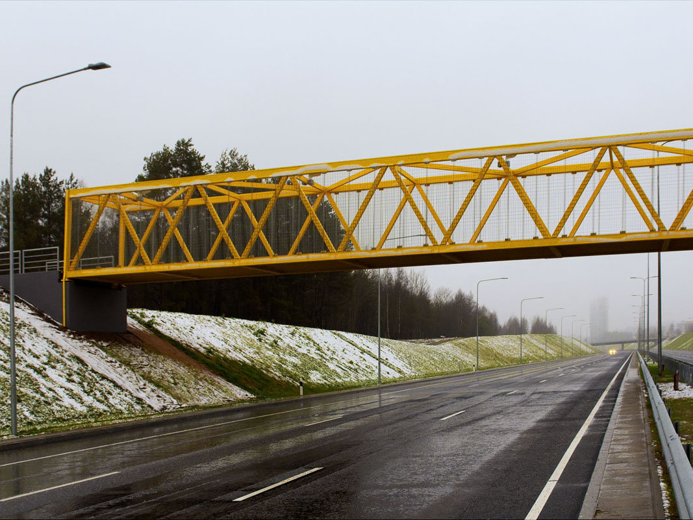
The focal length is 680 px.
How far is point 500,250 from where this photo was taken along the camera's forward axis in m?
23.1

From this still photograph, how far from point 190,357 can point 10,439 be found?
1497cm

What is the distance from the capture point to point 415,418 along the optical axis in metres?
21.2

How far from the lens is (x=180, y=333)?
35678 millimetres

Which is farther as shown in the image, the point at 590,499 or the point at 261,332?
the point at 261,332

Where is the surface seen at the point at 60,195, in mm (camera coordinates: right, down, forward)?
(-27949, -6307, 65729)

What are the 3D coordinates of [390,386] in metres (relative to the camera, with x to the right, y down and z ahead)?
(2.73, 7.81, 41.91)

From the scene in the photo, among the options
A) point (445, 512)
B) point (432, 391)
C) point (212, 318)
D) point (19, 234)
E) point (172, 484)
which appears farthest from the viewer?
point (19, 234)

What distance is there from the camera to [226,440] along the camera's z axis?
16638mm

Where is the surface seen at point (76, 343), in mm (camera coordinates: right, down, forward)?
(-10432, 3229, 26079)

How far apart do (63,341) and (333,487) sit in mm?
18385

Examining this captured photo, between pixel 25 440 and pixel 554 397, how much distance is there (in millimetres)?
20925

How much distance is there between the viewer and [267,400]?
99.1 ft

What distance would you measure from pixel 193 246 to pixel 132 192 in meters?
12.5

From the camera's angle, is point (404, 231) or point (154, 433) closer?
point (154, 433)

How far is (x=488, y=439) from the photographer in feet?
52.2

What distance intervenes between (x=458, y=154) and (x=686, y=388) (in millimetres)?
15738

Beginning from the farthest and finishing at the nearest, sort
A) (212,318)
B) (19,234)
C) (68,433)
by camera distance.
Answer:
(19,234) → (212,318) → (68,433)

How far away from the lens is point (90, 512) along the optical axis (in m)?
9.05

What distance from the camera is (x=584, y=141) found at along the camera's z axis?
74.5 ft

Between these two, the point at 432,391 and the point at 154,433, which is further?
the point at 432,391

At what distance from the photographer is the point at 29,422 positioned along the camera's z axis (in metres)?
19.2

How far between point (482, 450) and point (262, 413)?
12.0 metres
